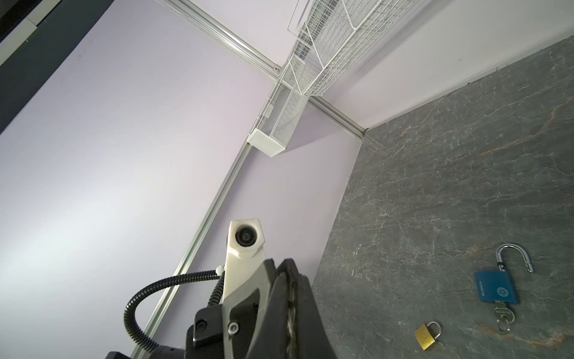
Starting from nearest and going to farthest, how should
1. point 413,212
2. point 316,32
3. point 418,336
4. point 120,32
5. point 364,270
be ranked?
point 418,336 < point 413,212 < point 364,270 < point 316,32 < point 120,32

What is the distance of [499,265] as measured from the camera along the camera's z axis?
0.910 ft

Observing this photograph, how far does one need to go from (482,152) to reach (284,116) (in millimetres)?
448

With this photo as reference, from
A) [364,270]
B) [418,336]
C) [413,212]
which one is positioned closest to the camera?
[418,336]

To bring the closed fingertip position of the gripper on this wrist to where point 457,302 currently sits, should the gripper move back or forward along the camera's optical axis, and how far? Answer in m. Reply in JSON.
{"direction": "forward", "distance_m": 0.212}

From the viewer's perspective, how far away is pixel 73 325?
0.498m

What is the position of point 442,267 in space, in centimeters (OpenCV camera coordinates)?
(26.1, 15.3, 34.5)

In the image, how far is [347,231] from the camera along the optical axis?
0.619m

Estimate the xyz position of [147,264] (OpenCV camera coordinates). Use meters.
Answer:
(-0.400, 0.241, 0.561)

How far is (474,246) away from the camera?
31.9cm

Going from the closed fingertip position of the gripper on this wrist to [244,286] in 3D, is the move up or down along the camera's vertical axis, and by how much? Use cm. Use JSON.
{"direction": "down", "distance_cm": 1.8}

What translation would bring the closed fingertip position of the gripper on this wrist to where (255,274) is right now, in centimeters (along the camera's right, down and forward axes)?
(-2.0, 0.7, 2.6)

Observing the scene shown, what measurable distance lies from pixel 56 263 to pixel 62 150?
0.894 ft

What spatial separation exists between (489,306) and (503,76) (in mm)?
407

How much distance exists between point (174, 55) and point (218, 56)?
142 mm

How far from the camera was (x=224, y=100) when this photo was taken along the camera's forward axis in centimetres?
69.8

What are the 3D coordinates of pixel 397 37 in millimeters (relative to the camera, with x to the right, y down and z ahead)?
(264, -313, 496)

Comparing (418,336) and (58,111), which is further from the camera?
(58,111)

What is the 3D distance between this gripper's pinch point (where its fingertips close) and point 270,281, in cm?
1.2

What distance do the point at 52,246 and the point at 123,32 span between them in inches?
23.78

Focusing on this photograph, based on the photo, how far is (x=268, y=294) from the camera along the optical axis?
101 mm

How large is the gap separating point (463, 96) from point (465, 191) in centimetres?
23.5

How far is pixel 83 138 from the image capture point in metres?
0.560

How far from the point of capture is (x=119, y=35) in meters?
0.628

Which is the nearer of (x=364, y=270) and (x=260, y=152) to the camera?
(x=364, y=270)

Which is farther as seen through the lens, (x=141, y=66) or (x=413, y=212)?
(x=141, y=66)

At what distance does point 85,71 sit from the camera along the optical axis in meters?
0.586
